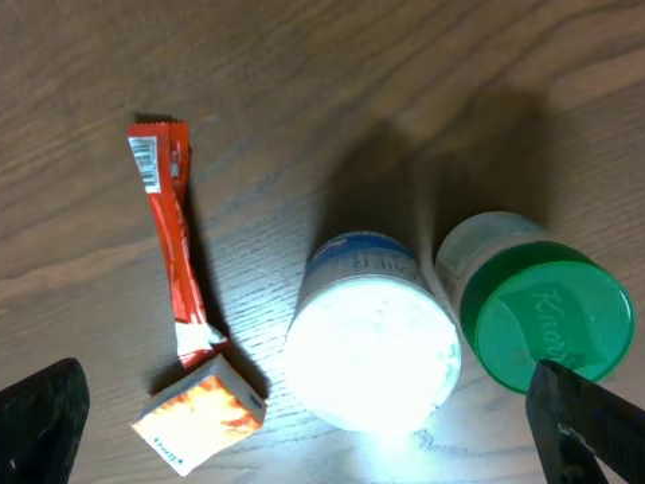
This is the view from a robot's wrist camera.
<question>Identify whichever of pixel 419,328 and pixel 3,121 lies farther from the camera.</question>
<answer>Pixel 3,121.</answer>
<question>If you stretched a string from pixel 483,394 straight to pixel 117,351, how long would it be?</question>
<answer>25.3 centimetres.</answer>
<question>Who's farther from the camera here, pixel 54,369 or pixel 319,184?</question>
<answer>Pixel 319,184.</answer>
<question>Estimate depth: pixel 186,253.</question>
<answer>25.8 centimetres.</answer>
